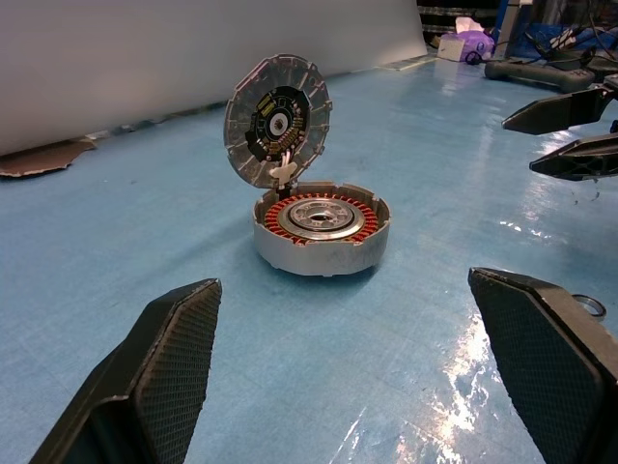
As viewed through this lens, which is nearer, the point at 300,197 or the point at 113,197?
the point at 300,197

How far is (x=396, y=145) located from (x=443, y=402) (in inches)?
13.77

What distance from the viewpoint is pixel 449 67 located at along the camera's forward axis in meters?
1.01

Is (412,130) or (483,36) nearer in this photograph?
(412,130)

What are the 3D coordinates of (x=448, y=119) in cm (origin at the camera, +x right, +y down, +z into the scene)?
(20.9, -18.5, 57.8)

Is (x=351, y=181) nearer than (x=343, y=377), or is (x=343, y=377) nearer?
(x=343, y=377)

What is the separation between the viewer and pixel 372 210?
0.913 ft

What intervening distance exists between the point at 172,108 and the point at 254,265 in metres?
0.36

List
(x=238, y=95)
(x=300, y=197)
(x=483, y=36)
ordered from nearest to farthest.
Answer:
(x=238, y=95)
(x=300, y=197)
(x=483, y=36)

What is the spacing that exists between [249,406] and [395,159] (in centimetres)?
33.2

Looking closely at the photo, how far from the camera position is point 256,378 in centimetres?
18.5

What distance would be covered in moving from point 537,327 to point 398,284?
0.571 feet

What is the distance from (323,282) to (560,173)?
0.601 ft

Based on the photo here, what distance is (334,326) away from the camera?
216 mm

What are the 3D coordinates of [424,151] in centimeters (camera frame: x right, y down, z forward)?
(13.5, -10.7, 45.5)

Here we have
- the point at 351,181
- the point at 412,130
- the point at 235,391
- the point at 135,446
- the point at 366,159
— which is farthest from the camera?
the point at 412,130

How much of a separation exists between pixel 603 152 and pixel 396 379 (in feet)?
0.65

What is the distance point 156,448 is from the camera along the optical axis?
67 mm

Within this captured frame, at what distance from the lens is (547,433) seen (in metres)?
0.07

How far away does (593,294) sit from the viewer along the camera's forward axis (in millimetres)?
248

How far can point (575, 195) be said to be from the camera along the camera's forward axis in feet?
1.23

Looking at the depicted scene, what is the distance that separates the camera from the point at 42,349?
0.19 metres

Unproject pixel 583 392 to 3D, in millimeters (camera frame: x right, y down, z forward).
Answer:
(46, 26, 64)
